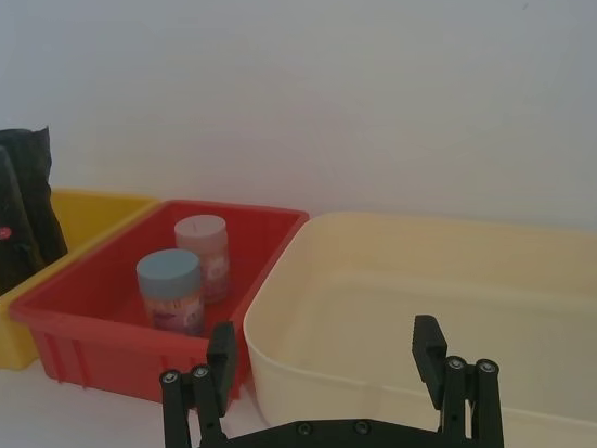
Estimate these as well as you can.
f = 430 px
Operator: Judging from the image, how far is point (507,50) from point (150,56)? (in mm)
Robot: 392 mm
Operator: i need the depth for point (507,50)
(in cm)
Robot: 41.5 cm
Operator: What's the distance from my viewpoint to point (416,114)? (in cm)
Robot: 46.2 cm
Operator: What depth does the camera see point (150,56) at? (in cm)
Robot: 50.8 cm
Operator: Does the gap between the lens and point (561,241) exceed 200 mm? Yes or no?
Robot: yes
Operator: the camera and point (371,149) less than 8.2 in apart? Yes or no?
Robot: no
